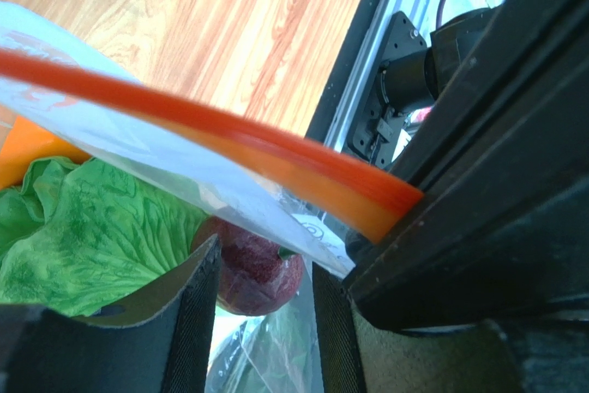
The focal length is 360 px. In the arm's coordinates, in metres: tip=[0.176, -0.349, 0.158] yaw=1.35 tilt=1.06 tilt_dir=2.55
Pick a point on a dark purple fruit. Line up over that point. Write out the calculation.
Dark purple fruit: at (254, 266)
Going straight down, the gripper lands at: (266, 245)
Offset right in the image ~ -0.008 m
Offset up in the image ~ -0.008 m
Image right, in the arm's axes = (cos(yaw), sin(yaw)) = (cos(1.35), sin(1.35)) = (0.219, 0.976)
Image up, in the arm's axes = (-sin(yaw), cos(yaw)) = (-0.976, 0.219)
Move = offset right * image right + offset up * image up = -0.008 * (0.219, 0.976) + (-0.008) * (-0.976, 0.219) = (0.006, -0.010) m
Goal = tip + move = (0.176, -0.349) + (0.006, -0.010) = (0.182, -0.359) m
Distance to move = sqrt(0.006**2 + (-0.010)**2) = 0.012 m
Already lined up (within 0.02 m)? 0.012 < 0.02, so yes
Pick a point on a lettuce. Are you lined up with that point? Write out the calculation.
Lettuce: at (86, 237)
Going straight down, the gripper lands at: (266, 245)
Offset right in the image ~ -0.058 m
Offset up in the image ~ -0.001 m
Image right, in the arm's axes = (cos(yaw), sin(yaw)) = (cos(1.35), sin(1.35)) = (0.219, 0.976)
Image up, in the arm's axes = (-sin(yaw), cos(yaw)) = (-0.976, 0.219)
Move = offset right * image right + offset up * image up = -0.058 * (0.219, 0.976) + (-0.001) * (-0.976, 0.219) = (-0.012, -0.057) m
Goal = tip + move = (0.176, -0.349) + (-0.012, -0.057) = (0.164, -0.406) m
Distance to move = sqrt((-0.012)**2 + (-0.057)**2) = 0.058 m
Lined up (within 0.02 m)? 0.058 >= 0.02, so no
